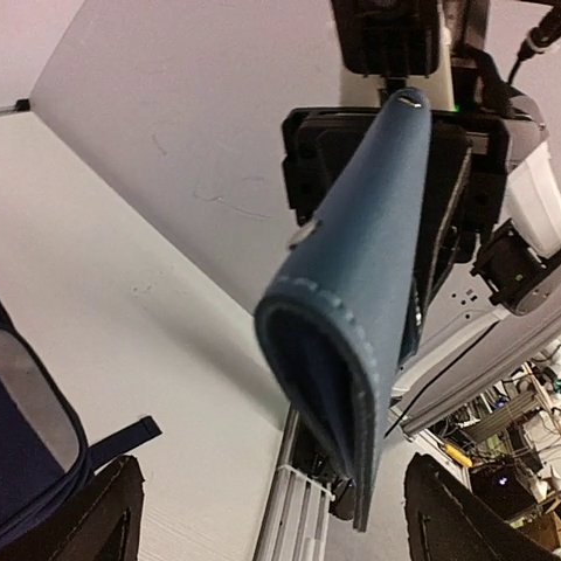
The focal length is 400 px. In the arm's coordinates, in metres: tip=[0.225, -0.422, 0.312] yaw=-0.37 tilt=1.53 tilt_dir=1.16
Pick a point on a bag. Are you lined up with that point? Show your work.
Bag: pixel (4, 452)
Spot straight below the gripper: below the image
Gap right in the image ≈ -0.065 m
Gap up in the image ≈ 0.052 m
Image right, in the arm's axes = (cos(yaw), sin(yaw)) = (cos(-0.37), sin(-0.37)) = (0.932, -0.362)
Image up, in the arm's axes = (-sin(yaw), cos(yaw)) = (0.362, 0.932)
Move = gap right · image right + gap up · image up = -0.065 · (0.932, -0.362) + 0.052 · (0.362, 0.932) = (-0.042, 0.072) m
Goal = tip + move = (0.225, -0.422) + (-0.042, 0.072) = (0.183, -0.350) m
Distance to move = √((-0.042)² + 0.072²) = 0.083 m
Lined up (within 0.02 m)? 0.083 ≥ 0.02, so no
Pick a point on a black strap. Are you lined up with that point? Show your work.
Black strap: pixel (142, 431)
Spot straight below the gripper: below the image
Gap right in the image ≈ 0.052 m
Gap up in the image ≈ 0.209 m
Image right, in the arm's axes = (cos(yaw), sin(yaw)) = (cos(-0.37), sin(-0.37)) = (0.932, -0.362)
Image up, in the arm's axes = (-sin(yaw), cos(yaw)) = (0.362, 0.932)
Move = gap right · image right + gap up · image up = 0.052 · (0.932, -0.362) + 0.209 · (0.362, 0.932) = (0.124, 0.176) m
Goal = tip + move = (0.225, -0.422) + (0.124, 0.176) = (0.349, -0.246) m
Distance to move = √(0.124² + 0.176²) = 0.215 m
Lined up (within 0.02 m)? 0.215 ≥ 0.02, so no
